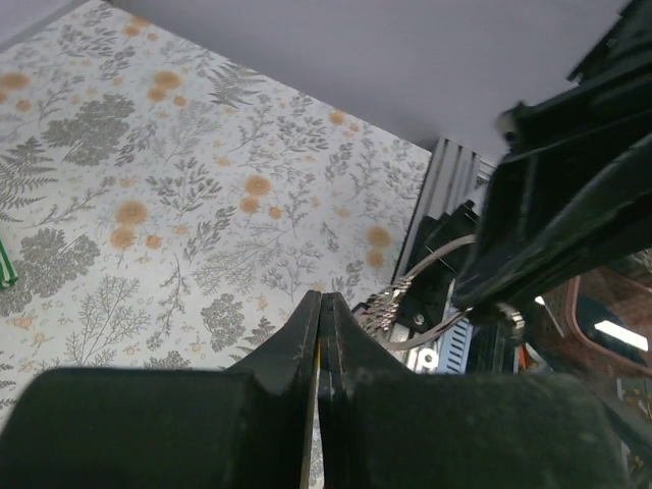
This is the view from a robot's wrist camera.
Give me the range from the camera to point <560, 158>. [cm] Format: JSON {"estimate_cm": 17.4}
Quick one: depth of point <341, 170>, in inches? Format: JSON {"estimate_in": 26.4}
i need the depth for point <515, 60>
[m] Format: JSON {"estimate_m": 0.631}
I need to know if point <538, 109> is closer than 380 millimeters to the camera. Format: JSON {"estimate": true}
